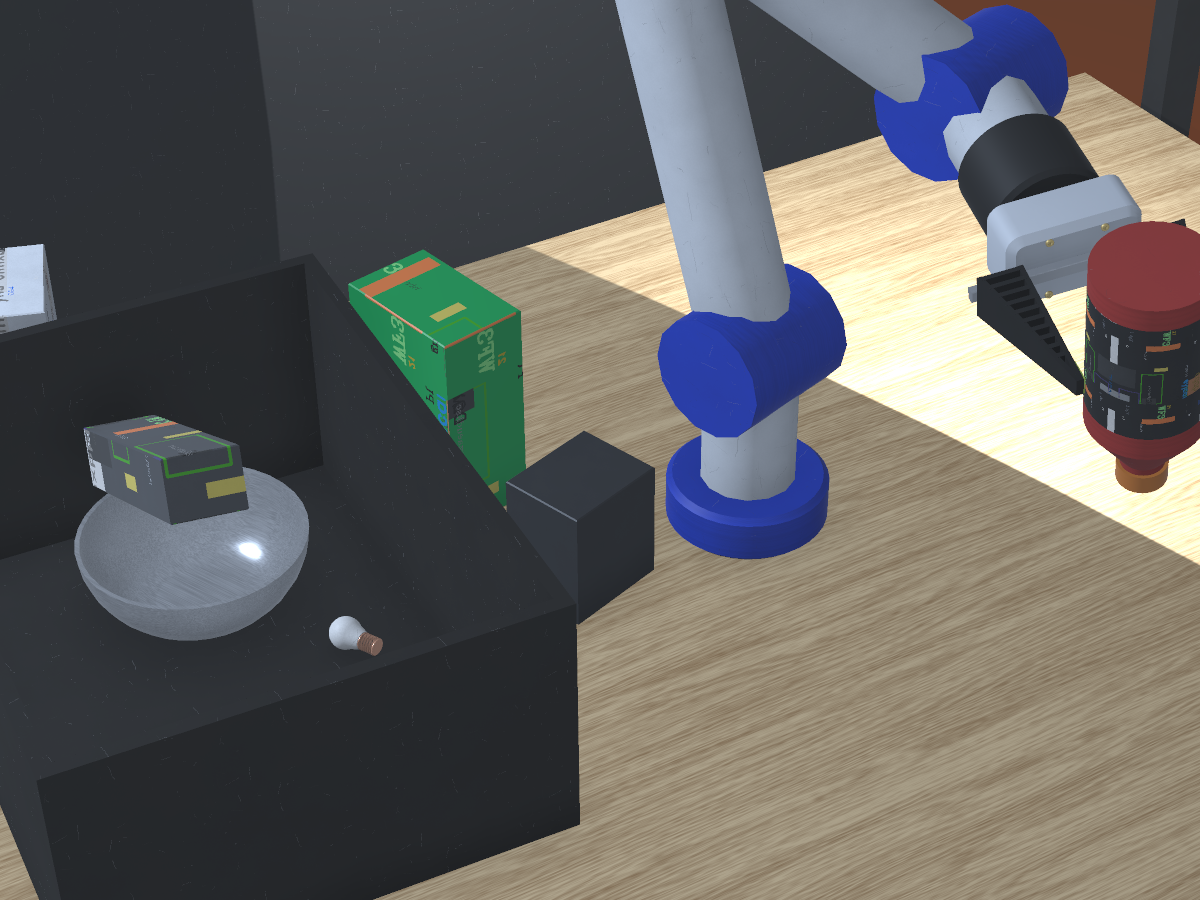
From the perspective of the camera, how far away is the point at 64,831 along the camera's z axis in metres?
1.227

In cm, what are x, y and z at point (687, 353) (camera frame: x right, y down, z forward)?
(5.6, -6.2, 153.6)

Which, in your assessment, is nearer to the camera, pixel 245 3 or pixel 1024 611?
pixel 1024 611

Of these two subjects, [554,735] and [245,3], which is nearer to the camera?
[554,735]

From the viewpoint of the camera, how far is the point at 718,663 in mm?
1519

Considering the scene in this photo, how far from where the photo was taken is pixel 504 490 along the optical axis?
5.380 ft

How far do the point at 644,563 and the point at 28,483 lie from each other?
0.408 meters

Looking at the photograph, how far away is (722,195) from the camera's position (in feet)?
4.874

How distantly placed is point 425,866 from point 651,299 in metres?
0.618

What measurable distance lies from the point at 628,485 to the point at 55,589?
1.264 ft

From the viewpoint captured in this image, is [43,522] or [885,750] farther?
[43,522]

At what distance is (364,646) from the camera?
4.958 feet

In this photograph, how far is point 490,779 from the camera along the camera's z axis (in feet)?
4.432

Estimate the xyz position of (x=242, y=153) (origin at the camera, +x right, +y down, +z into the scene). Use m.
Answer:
(-0.305, -0.253, 2.050)

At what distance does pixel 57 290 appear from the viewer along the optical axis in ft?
6.652

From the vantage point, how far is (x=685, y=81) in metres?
1.456

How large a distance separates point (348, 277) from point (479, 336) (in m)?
0.650

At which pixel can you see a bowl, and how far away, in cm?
(194, 562), 159.0 cm
